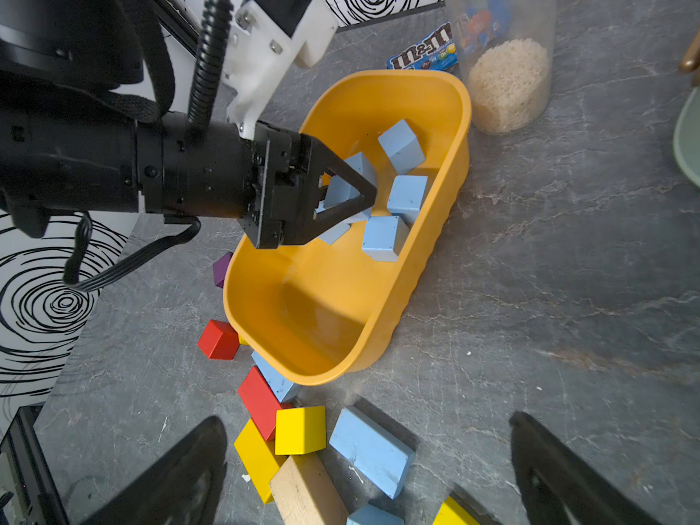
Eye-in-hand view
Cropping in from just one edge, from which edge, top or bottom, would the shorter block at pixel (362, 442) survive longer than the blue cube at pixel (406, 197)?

top

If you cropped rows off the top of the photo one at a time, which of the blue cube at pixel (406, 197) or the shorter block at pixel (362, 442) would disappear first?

the blue cube

